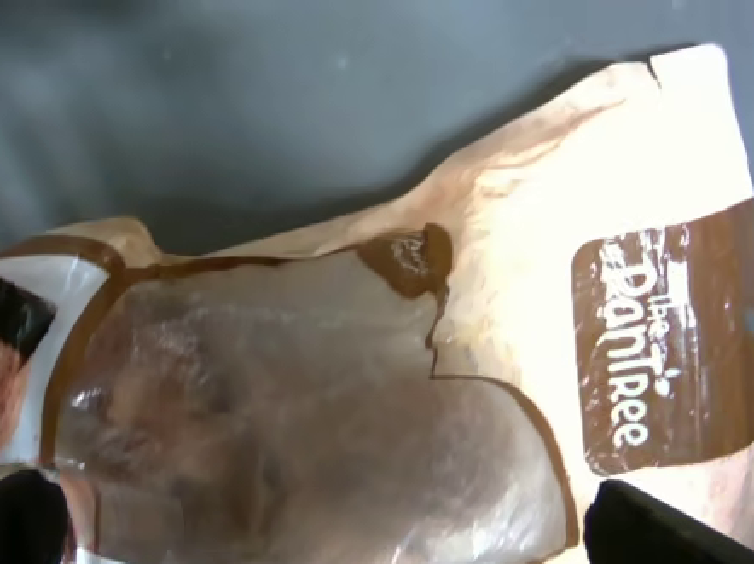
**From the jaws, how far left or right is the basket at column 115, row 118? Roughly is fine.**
left by 2 in

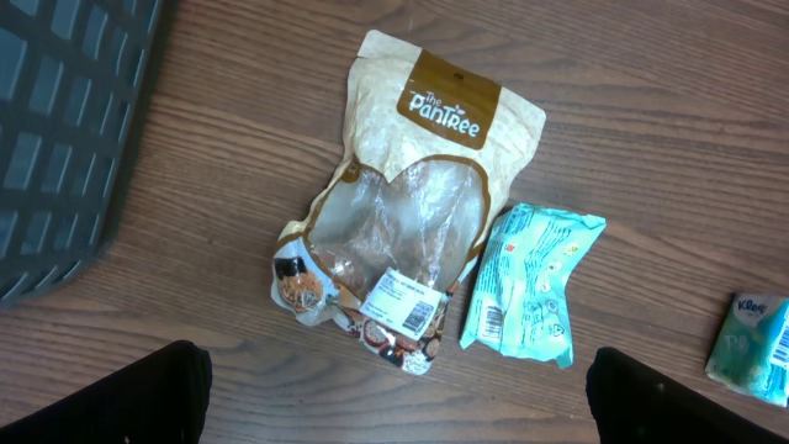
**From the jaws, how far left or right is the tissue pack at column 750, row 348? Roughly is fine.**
right by 11 in

